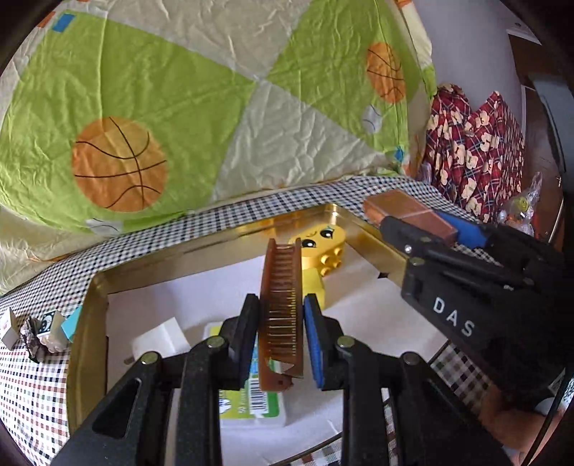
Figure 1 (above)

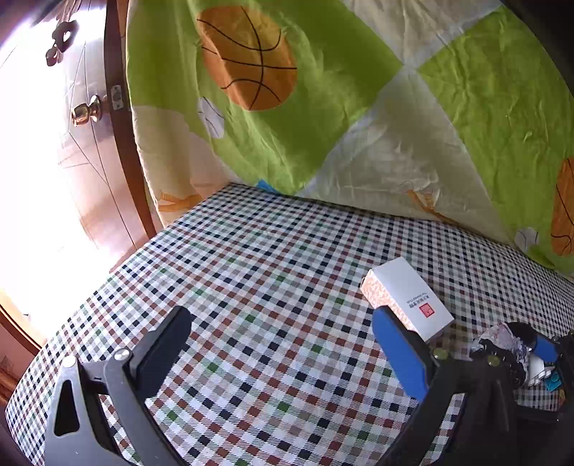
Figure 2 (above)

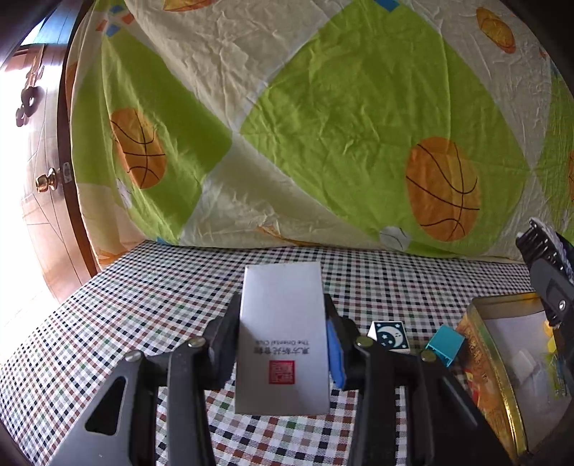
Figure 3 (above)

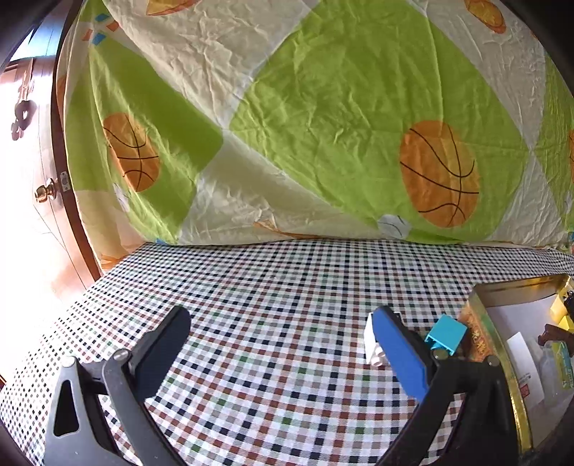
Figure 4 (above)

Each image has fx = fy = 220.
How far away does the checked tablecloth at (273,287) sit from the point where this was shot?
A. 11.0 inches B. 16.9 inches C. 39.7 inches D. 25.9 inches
A. 11.0 inches
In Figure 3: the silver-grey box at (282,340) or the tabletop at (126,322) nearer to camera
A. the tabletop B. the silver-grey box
B. the silver-grey box
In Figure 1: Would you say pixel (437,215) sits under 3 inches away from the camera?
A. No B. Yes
A. No
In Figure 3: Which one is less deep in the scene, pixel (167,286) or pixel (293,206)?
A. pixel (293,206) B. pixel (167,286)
B. pixel (167,286)
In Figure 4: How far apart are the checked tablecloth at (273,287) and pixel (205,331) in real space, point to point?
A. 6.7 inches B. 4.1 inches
B. 4.1 inches
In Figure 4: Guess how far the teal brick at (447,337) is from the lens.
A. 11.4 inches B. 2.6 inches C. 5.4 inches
C. 5.4 inches
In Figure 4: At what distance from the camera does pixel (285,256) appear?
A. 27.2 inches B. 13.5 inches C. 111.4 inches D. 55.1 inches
B. 13.5 inches
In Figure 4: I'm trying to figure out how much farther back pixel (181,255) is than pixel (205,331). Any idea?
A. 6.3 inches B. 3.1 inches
A. 6.3 inches
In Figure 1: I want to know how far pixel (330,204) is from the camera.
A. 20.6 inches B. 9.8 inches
B. 9.8 inches
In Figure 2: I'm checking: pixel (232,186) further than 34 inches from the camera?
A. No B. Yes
A. No
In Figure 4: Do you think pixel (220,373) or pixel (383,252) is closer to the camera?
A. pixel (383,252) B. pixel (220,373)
B. pixel (220,373)
